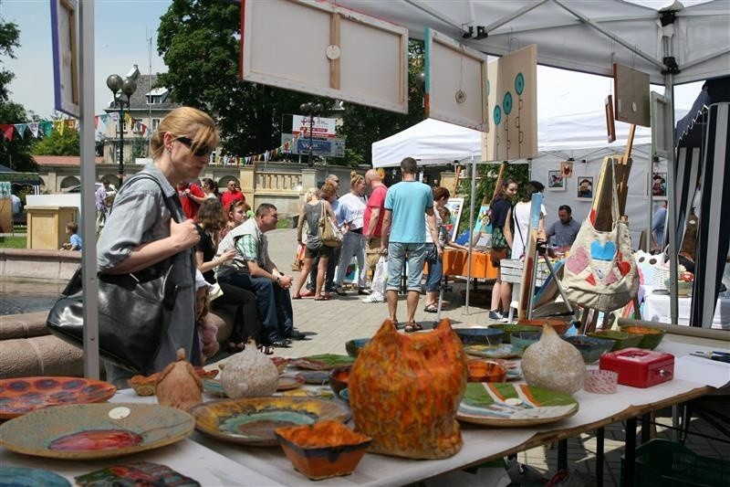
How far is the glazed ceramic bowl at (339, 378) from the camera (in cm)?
215.9
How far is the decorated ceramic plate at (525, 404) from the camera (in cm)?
202.0
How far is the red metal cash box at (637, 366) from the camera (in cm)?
252.1
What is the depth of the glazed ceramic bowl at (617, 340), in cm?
308.6
